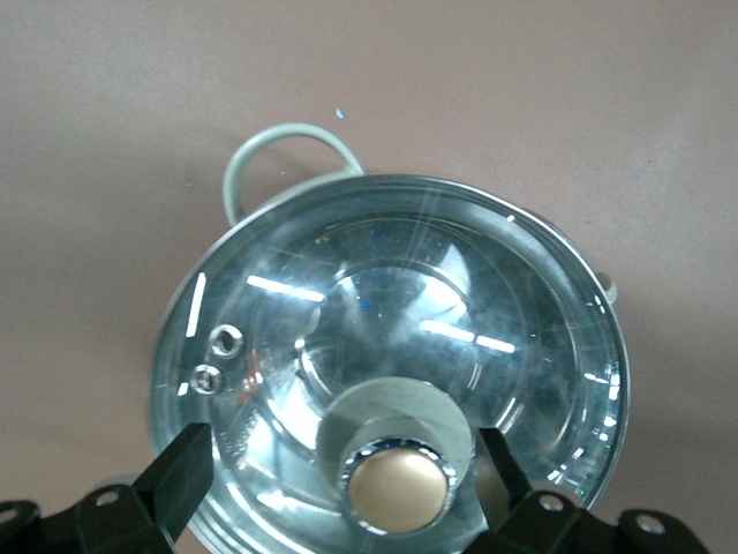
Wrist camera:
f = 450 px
Tell me which of the point at (167, 144) and the point at (554, 436) is more distant from the lens. the point at (167, 144)
Tell me which of the point at (204, 418) and the point at (362, 479) is more distant from the lens. the point at (204, 418)
Tell me which of the point at (210, 406) and the point at (63, 37) is more distant from the lens. the point at (63, 37)
How far from the camera would you say the point at (66, 536) is? 9.9 cm
What distance is there between the point at (210, 406) and the point at (66, 536)? 12.8 cm
